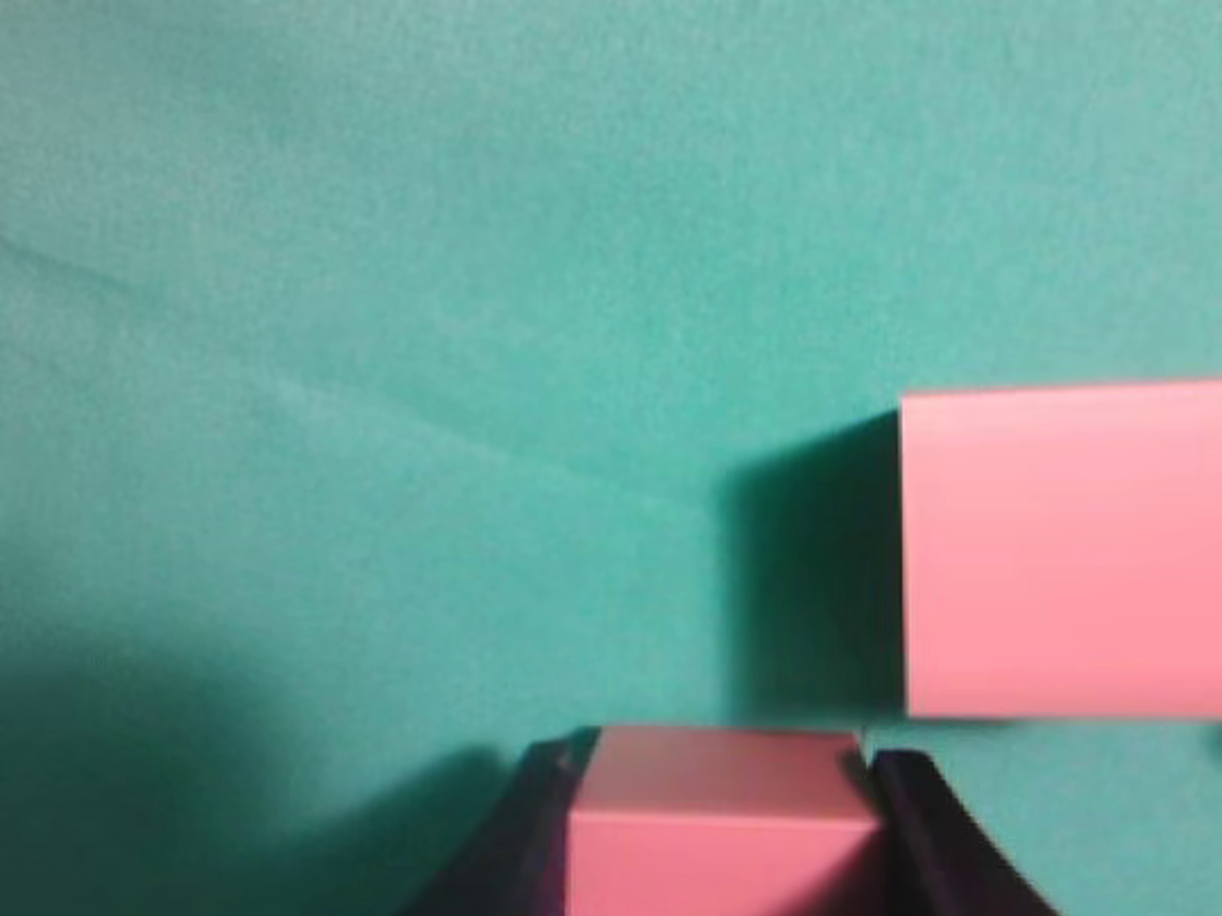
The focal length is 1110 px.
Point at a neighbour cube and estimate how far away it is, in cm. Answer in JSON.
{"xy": [1082, 552], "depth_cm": 9.9}
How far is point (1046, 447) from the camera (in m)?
0.099
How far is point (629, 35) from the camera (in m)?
0.134
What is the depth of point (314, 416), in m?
0.143
